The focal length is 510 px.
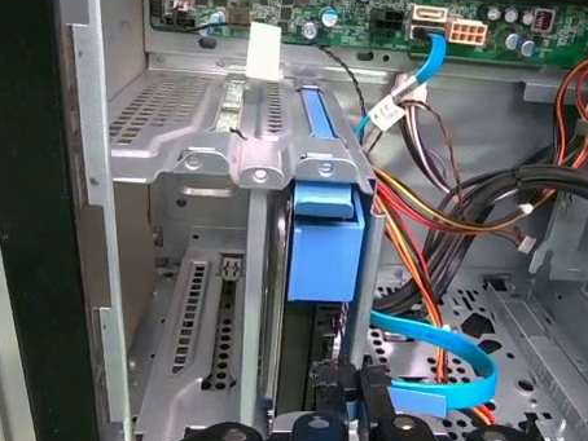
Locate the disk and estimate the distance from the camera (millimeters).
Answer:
(324, 247), 156 millimeters

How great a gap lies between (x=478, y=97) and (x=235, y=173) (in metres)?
0.205

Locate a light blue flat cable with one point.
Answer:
(485, 387)

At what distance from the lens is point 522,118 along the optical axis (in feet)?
0.991

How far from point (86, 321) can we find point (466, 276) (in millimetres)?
276

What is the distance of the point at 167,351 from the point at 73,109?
0.153 m

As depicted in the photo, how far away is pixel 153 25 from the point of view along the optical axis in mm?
257

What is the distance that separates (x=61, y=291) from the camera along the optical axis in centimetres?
13.8

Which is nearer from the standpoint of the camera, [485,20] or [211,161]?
[211,161]

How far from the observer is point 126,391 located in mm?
165

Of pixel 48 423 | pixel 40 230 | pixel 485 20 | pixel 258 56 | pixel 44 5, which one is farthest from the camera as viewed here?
pixel 485 20

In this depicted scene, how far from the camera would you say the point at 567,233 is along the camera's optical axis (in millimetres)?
275

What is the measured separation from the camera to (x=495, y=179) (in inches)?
10.34

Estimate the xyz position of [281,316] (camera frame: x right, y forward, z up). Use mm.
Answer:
(-4, 173, -32)

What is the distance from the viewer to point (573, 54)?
0.274m

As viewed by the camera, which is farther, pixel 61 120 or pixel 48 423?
pixel 48 423

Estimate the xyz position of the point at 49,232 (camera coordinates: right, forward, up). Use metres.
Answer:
(-0.061, 0.130, -0.003)

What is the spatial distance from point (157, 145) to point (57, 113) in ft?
0.155

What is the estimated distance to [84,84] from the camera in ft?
0.395
